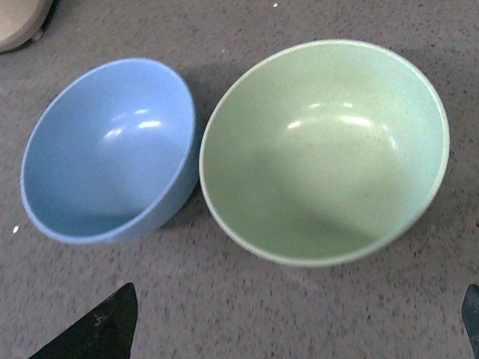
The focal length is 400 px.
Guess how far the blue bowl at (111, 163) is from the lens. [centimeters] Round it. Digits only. 31
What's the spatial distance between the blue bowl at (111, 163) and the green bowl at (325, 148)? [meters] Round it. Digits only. 0.17
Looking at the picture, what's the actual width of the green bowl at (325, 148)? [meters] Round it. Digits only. 0.13
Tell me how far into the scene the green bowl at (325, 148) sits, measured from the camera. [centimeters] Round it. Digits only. 27
